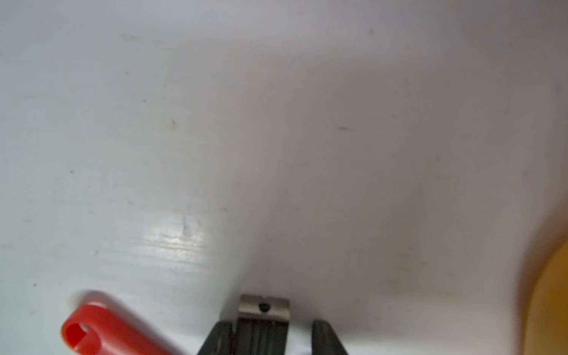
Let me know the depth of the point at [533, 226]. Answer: Around 8.8 centimetres.
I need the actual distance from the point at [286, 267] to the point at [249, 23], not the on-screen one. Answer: Around 7.2 centimetres, point to point.
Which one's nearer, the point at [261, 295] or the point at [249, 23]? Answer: It's the point at [249, 23].
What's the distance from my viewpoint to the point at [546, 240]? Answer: The depth is 9.0 centimetres.
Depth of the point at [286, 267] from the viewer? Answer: Depth: 9.0 centimetres.
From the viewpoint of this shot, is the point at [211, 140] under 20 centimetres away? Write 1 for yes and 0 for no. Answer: 1
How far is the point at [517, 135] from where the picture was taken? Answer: Approximately 8.2 centimetres.
